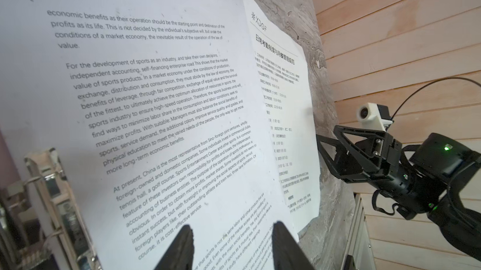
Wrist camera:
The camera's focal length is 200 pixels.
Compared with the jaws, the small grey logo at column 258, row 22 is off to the right.
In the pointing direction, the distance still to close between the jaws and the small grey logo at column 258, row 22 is 25 centimeters.
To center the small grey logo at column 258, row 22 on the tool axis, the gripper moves 4 centimeters right and 8 centimeters up.
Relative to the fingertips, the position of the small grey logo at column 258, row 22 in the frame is higher.
